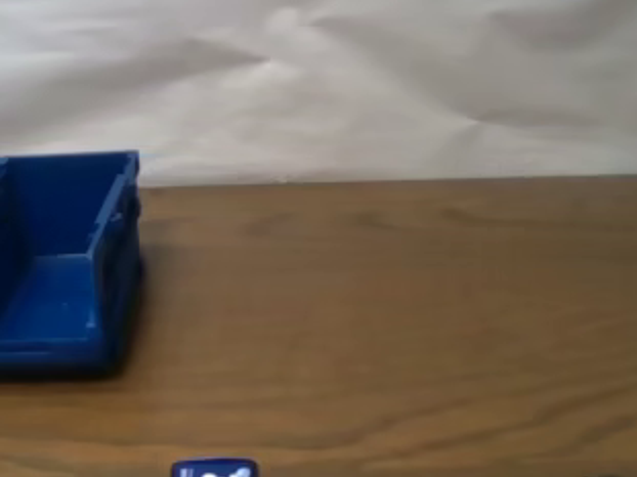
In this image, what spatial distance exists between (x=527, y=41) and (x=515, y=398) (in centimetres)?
32.3

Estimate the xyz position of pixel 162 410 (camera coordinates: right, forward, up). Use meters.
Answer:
(-0.083, 0.348, -0.092)

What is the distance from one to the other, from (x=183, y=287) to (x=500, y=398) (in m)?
0.22

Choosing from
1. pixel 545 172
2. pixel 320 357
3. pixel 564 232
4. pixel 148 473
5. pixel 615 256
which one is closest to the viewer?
pixel 148 473

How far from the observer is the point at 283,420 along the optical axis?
0.34 metres

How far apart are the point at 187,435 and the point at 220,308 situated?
4.58 inches

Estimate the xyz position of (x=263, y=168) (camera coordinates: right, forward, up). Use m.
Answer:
(-0.051, 0.603, 0.062)

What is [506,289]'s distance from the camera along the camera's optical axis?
461 mm

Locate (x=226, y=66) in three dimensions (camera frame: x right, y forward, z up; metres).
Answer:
(-0.077, 0.554, 0.141)

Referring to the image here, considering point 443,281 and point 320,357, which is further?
point 443,281

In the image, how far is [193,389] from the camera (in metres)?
0.36

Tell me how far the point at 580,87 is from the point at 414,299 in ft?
0.88

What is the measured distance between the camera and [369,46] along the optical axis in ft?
1.82

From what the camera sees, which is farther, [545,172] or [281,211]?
[545,172]

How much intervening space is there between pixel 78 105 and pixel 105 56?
49 millimetres

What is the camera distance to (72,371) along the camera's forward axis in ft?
1.17

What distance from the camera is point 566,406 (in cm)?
36.1

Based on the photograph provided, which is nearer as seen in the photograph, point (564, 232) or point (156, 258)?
point (156, 258)

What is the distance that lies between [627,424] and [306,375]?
168 millimetres

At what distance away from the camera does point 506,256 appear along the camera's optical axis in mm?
501

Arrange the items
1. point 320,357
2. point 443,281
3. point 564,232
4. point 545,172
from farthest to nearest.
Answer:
point 545,172 → point 564,232 → point 443,281 → point 320,357

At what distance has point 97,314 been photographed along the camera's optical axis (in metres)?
0.34

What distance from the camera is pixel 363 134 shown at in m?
0.59
